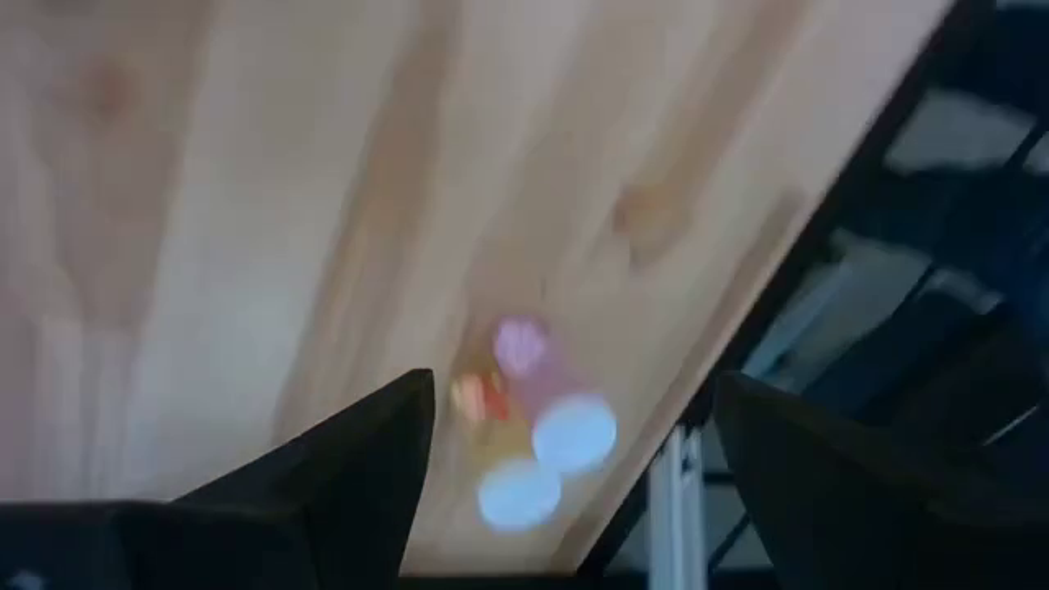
(1) I need the width of the white cap near (x=518, y=490).
A. 0.048 m
B. 0.026 m
Solution: B. 0.026 m
(2) At what distance from the camera does the pink bottle appear?
A. 0.158 m
B. 0.089 m
Solution: A. 0.158 m
